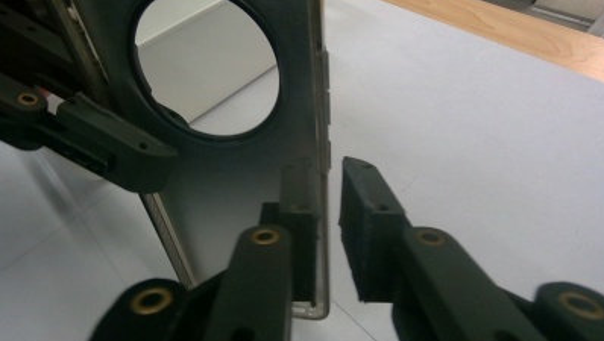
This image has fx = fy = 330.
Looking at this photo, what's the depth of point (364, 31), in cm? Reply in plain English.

Point (364, 31) appears at a camera distance of 36.3 cm.

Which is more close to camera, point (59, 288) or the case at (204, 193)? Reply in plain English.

Depth-wise, of point (59, 288) and the case at (204, 193), the nearer is the case at (204, 193).

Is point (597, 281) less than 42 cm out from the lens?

Yes.

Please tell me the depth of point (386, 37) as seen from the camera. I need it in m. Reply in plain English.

Along the camera's viewing axis, point (386, 37) is 0.354 m out.

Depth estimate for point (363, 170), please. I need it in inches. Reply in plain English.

From where the picture was taken, point (363, 170) is about 3.8 in away.

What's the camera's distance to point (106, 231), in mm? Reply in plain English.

Seen from the camera, point (106, 231) lies at a depth of 254 mm.

